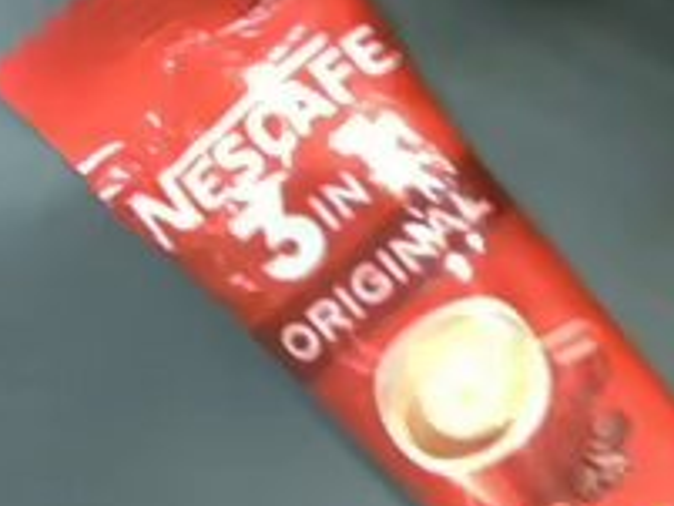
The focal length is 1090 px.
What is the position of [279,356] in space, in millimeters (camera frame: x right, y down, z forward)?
(-5, 11, 116)

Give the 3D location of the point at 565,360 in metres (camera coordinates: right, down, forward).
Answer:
(0.024, 0.011, 0.113)

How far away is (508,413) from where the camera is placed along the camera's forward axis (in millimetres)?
113

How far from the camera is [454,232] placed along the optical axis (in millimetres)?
114

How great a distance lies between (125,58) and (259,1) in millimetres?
14

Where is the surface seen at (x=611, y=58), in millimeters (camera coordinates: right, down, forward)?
(30, -22, 118)

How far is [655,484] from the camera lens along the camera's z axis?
0.372 ft

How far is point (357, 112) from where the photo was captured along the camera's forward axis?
11.4 cm

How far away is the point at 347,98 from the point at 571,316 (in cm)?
3.2

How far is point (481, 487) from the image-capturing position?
11.3 centimetres

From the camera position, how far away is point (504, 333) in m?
0.113

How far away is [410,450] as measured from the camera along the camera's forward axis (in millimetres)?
114

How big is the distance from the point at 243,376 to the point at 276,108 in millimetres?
29

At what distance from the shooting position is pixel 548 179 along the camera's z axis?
0.389 ft

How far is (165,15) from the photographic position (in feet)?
0.378

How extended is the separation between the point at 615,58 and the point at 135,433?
0.214 feet
